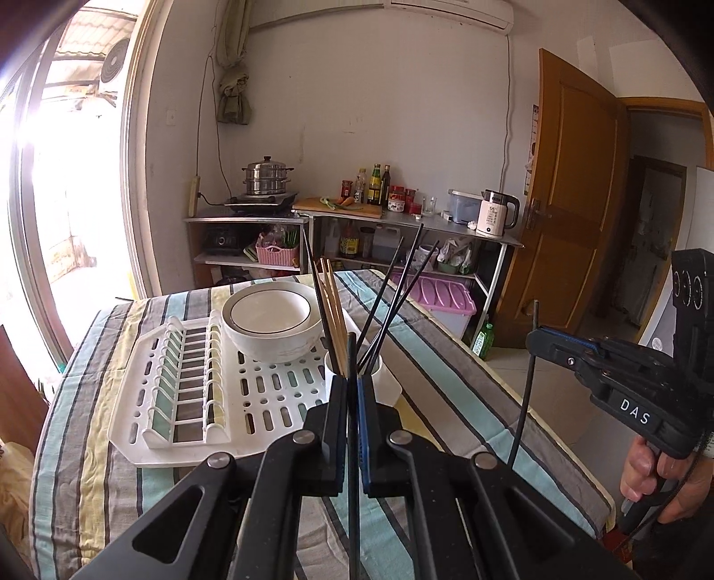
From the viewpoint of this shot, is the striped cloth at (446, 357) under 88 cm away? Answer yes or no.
Yes.
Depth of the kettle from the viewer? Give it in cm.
117.0
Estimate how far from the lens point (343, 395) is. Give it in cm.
10.5
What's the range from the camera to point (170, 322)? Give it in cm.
40.0
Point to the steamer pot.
(266, 178)
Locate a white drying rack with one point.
(188, 393)
